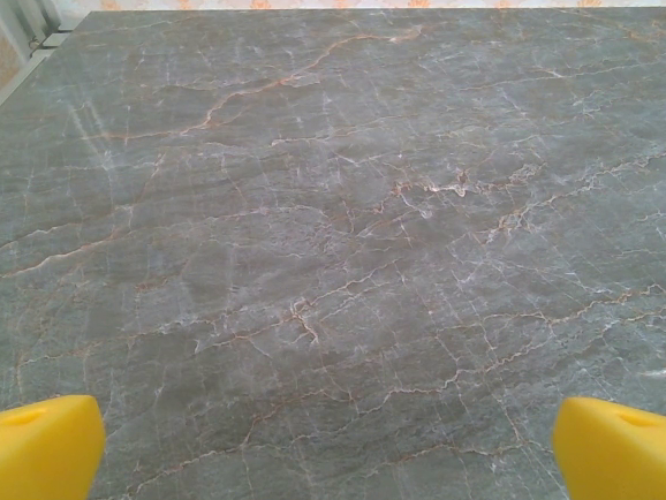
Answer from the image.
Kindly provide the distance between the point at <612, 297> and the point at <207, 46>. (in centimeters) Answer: About 31.9 centimeters.
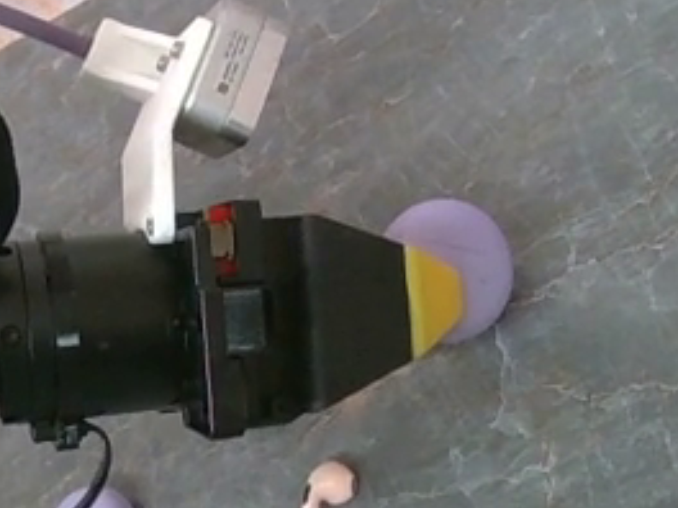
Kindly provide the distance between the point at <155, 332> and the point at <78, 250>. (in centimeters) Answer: About 3.3 centimeters.
